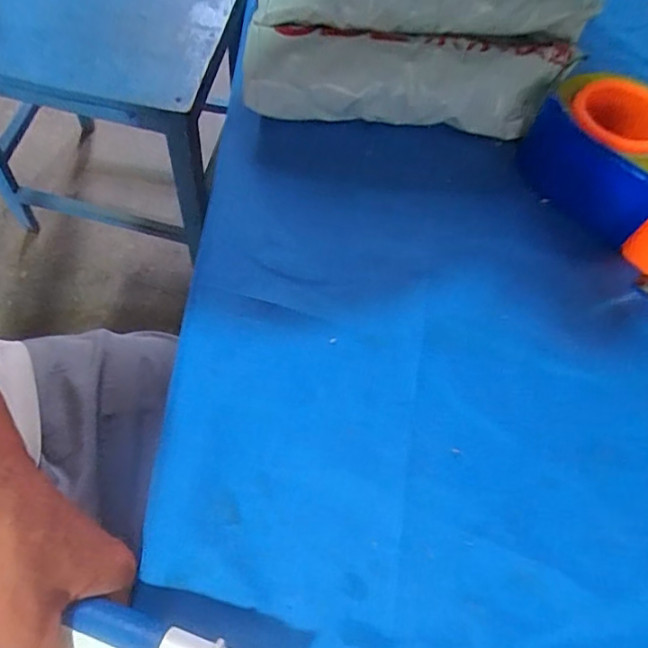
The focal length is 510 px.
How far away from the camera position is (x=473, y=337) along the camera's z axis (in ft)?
1.159

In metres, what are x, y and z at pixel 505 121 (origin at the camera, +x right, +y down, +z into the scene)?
(0.150, -0.167, 0.432)

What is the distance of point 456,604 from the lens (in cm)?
27.3

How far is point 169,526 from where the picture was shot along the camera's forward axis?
27.9 cm

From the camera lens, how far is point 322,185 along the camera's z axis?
409 millimetres

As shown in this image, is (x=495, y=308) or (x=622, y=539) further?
(x=495, y=308)

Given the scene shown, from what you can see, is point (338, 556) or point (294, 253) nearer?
point (338, 556)

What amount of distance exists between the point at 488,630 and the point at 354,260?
0.809 feet

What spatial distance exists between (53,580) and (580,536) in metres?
0.287

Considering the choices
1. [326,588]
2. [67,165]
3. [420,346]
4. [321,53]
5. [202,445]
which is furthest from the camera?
[67,165]

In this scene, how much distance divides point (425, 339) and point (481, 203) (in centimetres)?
13.3

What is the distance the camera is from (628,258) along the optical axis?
389mm

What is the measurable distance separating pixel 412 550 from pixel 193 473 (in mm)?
135

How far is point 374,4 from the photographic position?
1.296ft

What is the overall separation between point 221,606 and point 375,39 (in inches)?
16.15

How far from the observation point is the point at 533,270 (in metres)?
0.380

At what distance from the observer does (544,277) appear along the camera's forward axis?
380 millimetres

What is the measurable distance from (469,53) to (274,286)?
0.238 meters

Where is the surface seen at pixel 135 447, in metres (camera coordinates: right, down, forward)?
(-0.153, 0.101, 0.402)

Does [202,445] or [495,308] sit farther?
[495,308]

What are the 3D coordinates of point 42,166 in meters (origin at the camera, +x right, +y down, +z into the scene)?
(-0.668, -0.372, 1.206)

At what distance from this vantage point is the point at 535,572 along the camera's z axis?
28.4cm

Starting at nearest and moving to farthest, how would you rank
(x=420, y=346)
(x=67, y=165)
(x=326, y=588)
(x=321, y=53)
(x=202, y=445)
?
(x=326, y=588)
(x=202, y=445)
(x=420, y=346)
(x=321, y=53)
(x=67, y=165)
